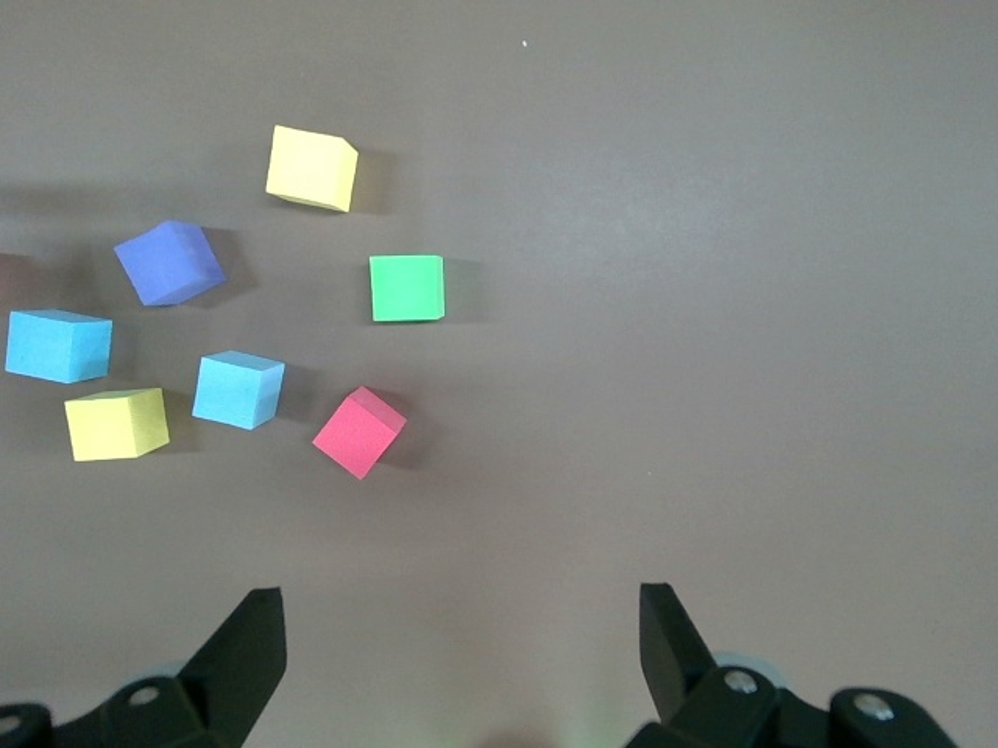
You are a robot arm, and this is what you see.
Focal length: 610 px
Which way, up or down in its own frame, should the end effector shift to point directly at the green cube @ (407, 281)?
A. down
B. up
B

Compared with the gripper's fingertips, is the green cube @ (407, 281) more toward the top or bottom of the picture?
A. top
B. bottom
A

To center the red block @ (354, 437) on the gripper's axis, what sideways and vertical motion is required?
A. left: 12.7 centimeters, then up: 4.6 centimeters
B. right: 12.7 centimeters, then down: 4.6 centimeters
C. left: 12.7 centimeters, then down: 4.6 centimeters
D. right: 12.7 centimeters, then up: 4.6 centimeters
C

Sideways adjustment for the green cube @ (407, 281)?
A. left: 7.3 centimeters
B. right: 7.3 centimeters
A

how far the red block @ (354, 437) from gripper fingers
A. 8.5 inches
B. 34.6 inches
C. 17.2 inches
C

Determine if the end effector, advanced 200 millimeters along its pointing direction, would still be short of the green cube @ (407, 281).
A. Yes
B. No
A

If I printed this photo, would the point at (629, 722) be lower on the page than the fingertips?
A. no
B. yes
B

